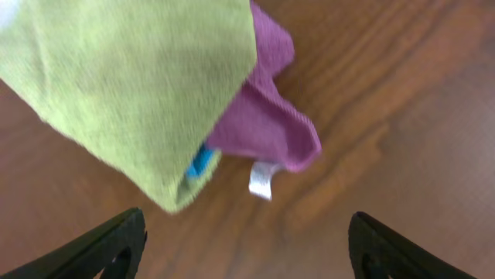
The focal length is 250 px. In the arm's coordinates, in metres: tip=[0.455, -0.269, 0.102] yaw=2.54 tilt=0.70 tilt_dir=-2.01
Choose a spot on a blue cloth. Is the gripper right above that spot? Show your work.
Blue cloth: at (199, 163)
Spot straight below the gripper: (264, 216)
Error right in the image: about -0.047 m
Error up in the image: about 0.040 m
Image right, in the arm's axes = (cos(yaw), sin(yaw)) = (cos(2.54), sin(2.54)) = (-0.824, 0.566)
Image up, in the arm's axes = (-sin(yaw), cos(yaw)) = (-0.566, -0.824)
Move = error right * image right + error up * image up = -0.047 * (-0.824, 0.566) + 0.040 * (-0.566, -0.824) = (0.016, -0.060) m
New position = tip + move = (0.455, -0.269) + (0.016, -0.060) = (0.471, -0.329) m
Distance to move = sqrt(0.016^2 + (-0.060)^2) = 0.062 m
Lined up (within 0.02 m)? 0.062 >= 0.02, so no
